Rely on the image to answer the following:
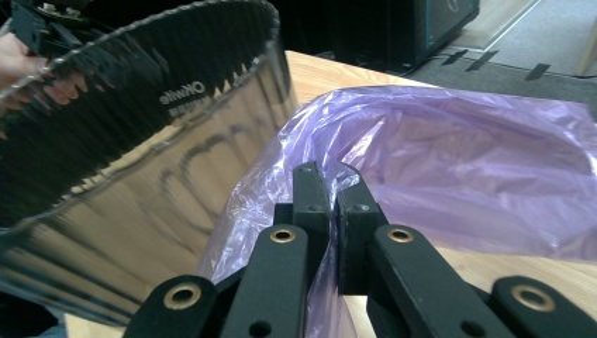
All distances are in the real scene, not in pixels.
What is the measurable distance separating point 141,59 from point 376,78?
1.338 feet

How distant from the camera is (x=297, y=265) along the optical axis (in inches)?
2.40

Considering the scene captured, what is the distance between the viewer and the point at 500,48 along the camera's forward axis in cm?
159.7

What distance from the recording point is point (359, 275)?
7.9cm

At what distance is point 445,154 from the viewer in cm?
16.5

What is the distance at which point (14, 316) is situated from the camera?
0.478m

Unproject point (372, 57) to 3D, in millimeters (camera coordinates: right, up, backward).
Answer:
(401, 599, -1636)

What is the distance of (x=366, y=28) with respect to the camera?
1.521m

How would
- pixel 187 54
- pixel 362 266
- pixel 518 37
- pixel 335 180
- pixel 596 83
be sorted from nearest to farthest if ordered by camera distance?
pixel 362 266 < pixel 335 180 < pixel 187 54 < pixel 596 83 < pixel 518 37

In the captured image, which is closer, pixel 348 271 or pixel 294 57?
pixel 348 271

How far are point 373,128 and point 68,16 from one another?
1.106ft

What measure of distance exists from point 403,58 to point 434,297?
171.8 centimetres

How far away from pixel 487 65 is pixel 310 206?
1814mm

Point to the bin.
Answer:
(141, 141)

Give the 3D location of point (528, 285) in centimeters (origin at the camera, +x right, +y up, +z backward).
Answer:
(4.3, -2.2, -5.7)

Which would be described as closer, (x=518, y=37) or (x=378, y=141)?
(x=378, y=141)

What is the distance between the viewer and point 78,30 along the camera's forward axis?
313mm

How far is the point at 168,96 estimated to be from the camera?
0.892 feet
